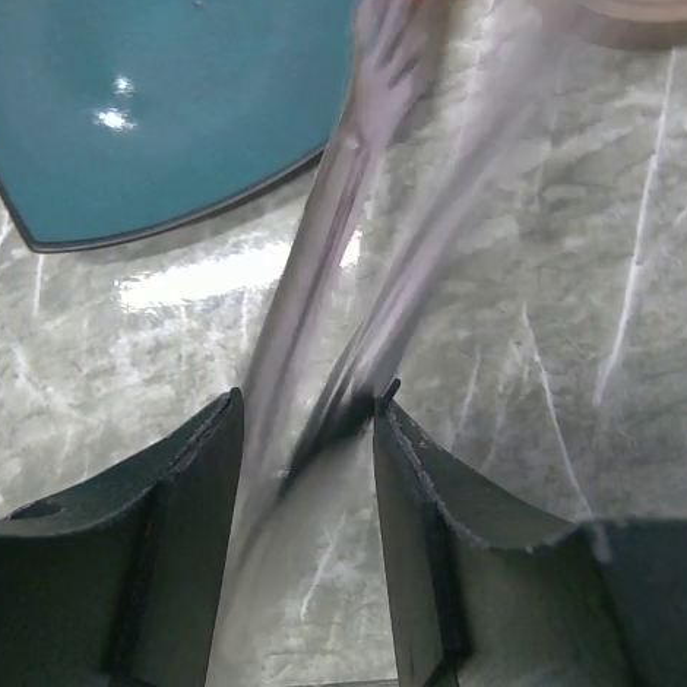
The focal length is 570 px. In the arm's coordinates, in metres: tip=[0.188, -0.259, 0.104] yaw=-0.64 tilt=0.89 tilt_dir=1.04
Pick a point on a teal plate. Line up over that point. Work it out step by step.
Teal plate: pixel (132, 110)
Spot straight below the gripper: (345, 381)
Gap right in the picture ~ -0.093 m
Gap up in the picture ~ 0.115 m
Picture right, in the arm's axes = (cos(yaw), sin(yaw)) = (cos(-0.64), sin(-0.64)) = (0.802, -0.597)
Picture up, in the arm's axes = (-sin(yaw), cos(yaw)) = (0.597, 0.802)
Move = gap right * picture right + gap up * picture up = -0.093 * (0.802, -0.597) + 0.115 * (0.597, 0.802) = (-0.006, 0.148) m
Target = tip + move = (0.188, -0.259) + (-0.006, 0.148) = (0.182, -0.111) m
Length of the move = sqrt((-0.006)**2 + 0.148**2) = 0.148 m
Lined up before moving (within 0.02 m)? 0.148 >= 0.02, so no
